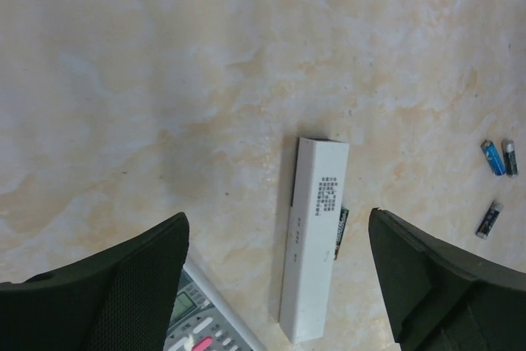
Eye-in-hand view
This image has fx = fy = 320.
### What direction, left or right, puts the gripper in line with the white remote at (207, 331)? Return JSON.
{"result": "left"}

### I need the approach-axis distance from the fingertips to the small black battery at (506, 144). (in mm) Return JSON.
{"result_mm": 155}

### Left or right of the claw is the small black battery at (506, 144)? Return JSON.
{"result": "right"}

